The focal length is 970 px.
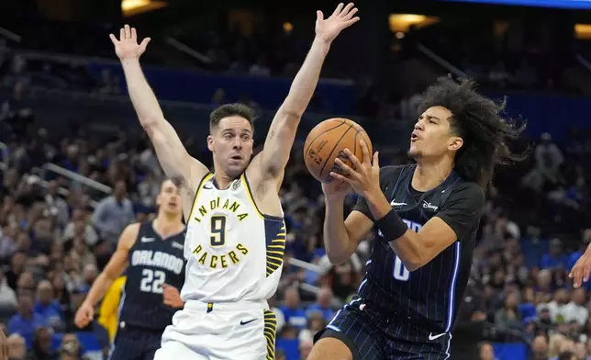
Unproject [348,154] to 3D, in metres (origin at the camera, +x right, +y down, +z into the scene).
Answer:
(0.25, -0.12, 4.69)

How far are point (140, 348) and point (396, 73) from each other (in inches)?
609

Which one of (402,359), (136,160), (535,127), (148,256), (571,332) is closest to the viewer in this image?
(402,359)

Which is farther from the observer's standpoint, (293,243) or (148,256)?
(293,243)

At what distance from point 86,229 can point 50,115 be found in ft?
16.3

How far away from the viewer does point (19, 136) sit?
54.0 ft

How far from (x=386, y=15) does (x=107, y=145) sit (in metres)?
7.94

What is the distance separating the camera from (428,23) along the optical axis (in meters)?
25.3

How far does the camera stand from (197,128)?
18.6 meters

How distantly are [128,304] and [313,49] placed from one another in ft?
11.3

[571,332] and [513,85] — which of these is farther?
[513,85]

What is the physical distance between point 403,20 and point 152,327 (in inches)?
717

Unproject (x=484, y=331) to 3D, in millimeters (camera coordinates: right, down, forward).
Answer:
(2348, 1879, 12109)

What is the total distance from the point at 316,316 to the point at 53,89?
8.72 metres

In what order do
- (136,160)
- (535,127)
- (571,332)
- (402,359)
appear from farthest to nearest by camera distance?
(535,127), (136,160), (571,332), (402,359)

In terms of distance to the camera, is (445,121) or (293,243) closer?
(445,121)

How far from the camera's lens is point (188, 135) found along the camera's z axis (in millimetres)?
18234

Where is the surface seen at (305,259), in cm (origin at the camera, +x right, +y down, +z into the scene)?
(15, 120, 1473)

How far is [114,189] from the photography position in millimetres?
14914

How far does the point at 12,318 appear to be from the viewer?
1051 cm

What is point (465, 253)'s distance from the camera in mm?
5320

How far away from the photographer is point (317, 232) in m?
15.3

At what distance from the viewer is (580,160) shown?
20422 millimetres
